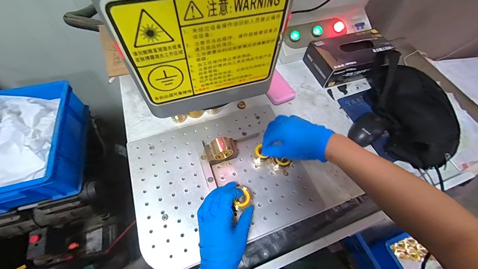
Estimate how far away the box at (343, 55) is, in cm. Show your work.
Endpoints: (306, 66), (393, 45)
True size ≈ 25.4 cm
Size in pixels = √((393 - 306)² + (66 - 45)²) = 89 px
Focal length ≈ 210 px
Depth = focal length × true size / size in pixels = 210 × 25.4 / 89 = 59.9 cm
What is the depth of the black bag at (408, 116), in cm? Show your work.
Endpoints: (394, 50), (432, 168)
True size ≈ 29.5 cm
Size in pixels = √((432 - 394)² + (168 - 50)²) = 124 px
Depth = focal length × true size / size in pixels = 210 × 29.5 / 124 = 50.0 cm
